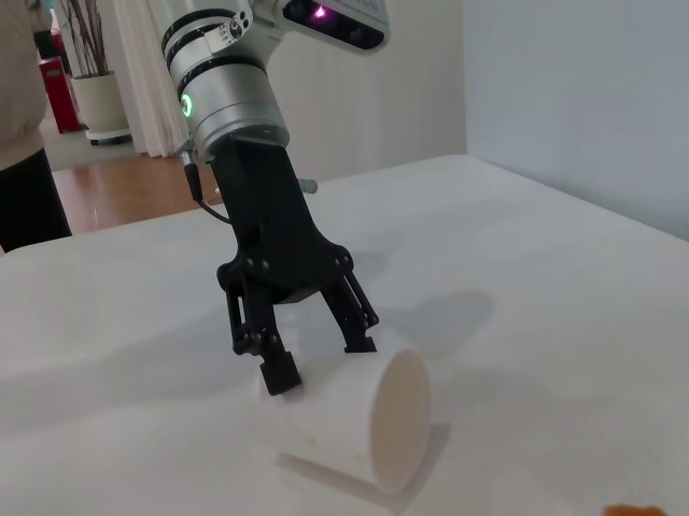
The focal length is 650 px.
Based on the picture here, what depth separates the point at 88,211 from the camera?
2.820 meters

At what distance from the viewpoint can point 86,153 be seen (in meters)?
3.750

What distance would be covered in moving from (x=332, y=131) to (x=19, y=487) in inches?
57.68

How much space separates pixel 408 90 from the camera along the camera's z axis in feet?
4.224

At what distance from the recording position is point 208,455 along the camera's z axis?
1.268ft

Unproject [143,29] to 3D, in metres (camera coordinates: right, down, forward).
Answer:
(-1.058, -1.173, 3.345)

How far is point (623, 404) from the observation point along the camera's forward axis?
39.2 centimetres

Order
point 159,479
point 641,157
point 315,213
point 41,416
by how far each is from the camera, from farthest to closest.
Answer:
point 315,213
point 641,157
point 41,416
point 159,479

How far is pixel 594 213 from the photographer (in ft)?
2.155

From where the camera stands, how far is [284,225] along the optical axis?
336mm

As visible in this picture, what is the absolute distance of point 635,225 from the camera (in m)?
0.619

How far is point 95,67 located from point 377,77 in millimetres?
2930

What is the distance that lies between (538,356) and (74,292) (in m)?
0.422

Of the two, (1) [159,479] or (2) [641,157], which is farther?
(2) [641,157]

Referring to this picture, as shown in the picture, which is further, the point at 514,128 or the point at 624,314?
the point at 514,128

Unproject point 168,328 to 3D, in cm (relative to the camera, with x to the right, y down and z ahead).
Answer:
(-14.9, 5.6, 53.3)

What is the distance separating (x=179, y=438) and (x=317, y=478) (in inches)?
3.90

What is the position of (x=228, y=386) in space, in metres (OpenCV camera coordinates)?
(-0.084, 0.087, 0.448)

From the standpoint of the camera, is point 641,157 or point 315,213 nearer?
point 641,157

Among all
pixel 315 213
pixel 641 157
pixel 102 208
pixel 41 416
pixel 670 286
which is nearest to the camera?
pixel 41 416

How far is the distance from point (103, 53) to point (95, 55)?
0.051 metres

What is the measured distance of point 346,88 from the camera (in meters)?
1.586

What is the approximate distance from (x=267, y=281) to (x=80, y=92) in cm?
389.0
